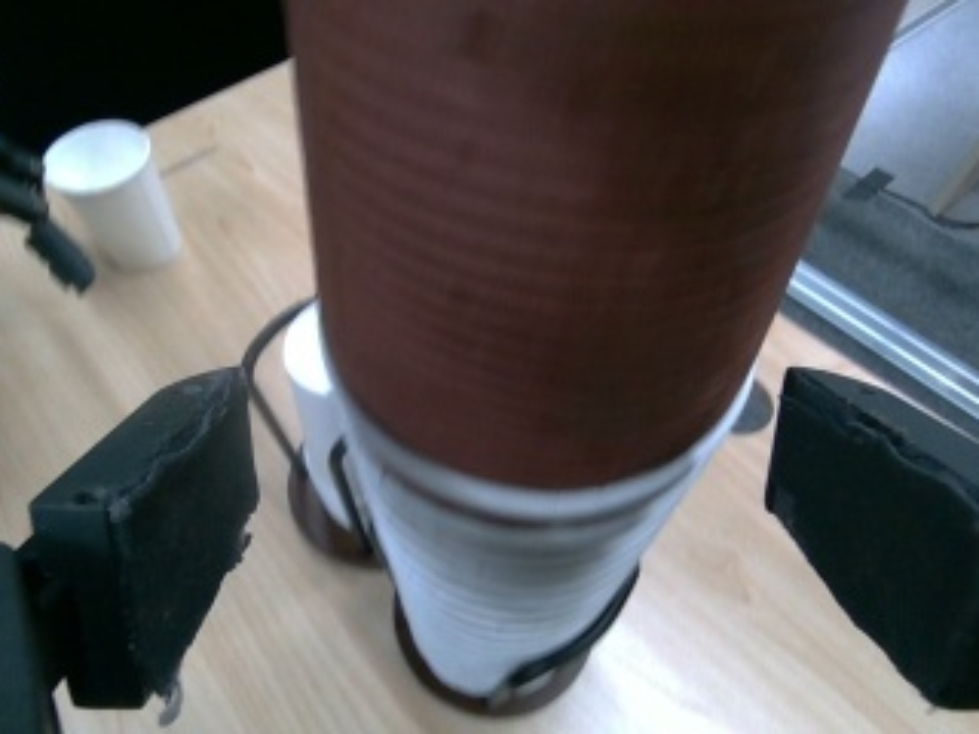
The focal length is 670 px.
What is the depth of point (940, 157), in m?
1.557
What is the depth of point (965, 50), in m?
1.795
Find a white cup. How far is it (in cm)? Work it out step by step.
Position in the image: (99, 169)
Edges: (86, 124), (132, 266)
Apparent size = √((132 - 86)² + (266 - 124)²) = 149 px
Actual size ≈ 10.6 cm
Distance from the camera = focal length · actual size / apparent size = 670 · 10.6 / 149 = 47.7 cm
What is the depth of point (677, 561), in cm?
37.7
